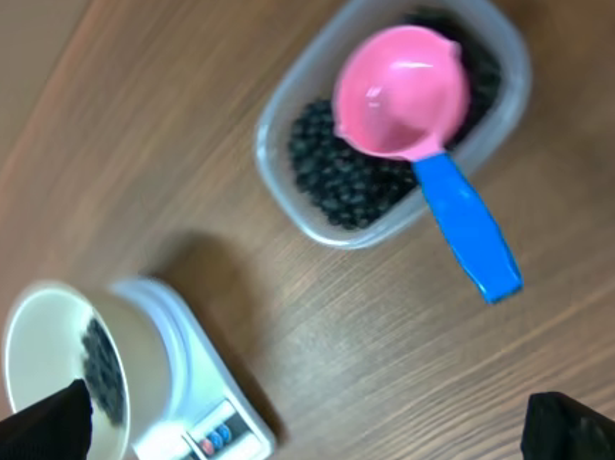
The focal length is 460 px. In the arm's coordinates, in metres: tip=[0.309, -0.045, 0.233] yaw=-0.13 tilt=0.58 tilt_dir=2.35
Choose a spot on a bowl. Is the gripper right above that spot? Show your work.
Bowl: at (56, 308)
Spot straight below the gripper: (482, 269)
Gap right in the image ≈ -0.361 m
Gap up in the image ≈ -0.055 m
Image right, in the arm's axes = (cos(yaw), sin(yaw)) = (cos(-0.13), sin(-0.13)) = (0.992, -0.130)
Image up, in the arm's axes = (-sin(yaw), cos(yaw)) = (0.130, 0.992)
Move = gap right · image right + gap up · image up = -0.361 · (0.992, -0.130) + (-0.055) · (0.130, 0.992) = (-0.365, -0.008) m
New position = tip + move = (0.309, -0.045) + (-0.365, -0.008) = (-0.056, -0.053) m
Distance to move = √((-0.365)² + (-0.008)²) = 0.365 m
Lined up (within 0.02 m)? 0.365 ≥ 0.02, so no
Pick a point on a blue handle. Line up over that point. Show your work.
Blue handle: at (472, 234)
Spot straight below the gripper: (482, 269)
Gap right in the image ≈ 0.005 m (measured parallel to the ground, though from here the point appears left of the landing spot)
Gap up in the image ≈ 0.028 m
Image right, in the arm's axes = (cos(yaw), sin(yaw)) = (cos(-0.13), sin(-0.13)) = (0.992, -0.130)
Image up, in the arm's axes = (-sin(yaw), cos(yaw)) = (0.130, 0.992)
Move = gap right · image right + gap up · image up = 0.005 · (0.992, -0.130) + 0.028 · (0.130, 0.992) = (0.009, 0.027) m
New position = tip + move = (0.309, -0.045) + (0.009, 0.027) = (0.318, -0.018) m
Distance to move = √(0.009² + 0.027²) = 0.028 m
Lined up already (within 0.02 m)? 0.028 ≥ 0.02, so no
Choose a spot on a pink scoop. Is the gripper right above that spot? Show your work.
Pink scoop: at (399, 100)
Spot straight below the gripper: (482, 269)
Gap right in the image ≈ -0.043 m
Gap up in the image ≈ 0.104 m
Image right, in the arm's axes = (cos(yaw), sin(yaw)) = (cos(-0.13), sin(-0.13)) = (0.992, -0.130)
Image up, in the arm's axes = (-sin(yaw), cos(yaw)) = (0.130, 0.992)
Move = gap right · image right + gap up · image up = -0.043 · (0.992, -0.130) + 0.104 · (0.130, 0.992) = (-0.029, 0.109) m
New position = tip + move = (0.309, -0.045) + (-0.029, 0.109) = (0.280, 0.064) m
Distance to move = √((-0.029)² + 0.109²) = 0.113 m
Lined up (within 0.02 m)? 0.113 ≥ 0.02, so no
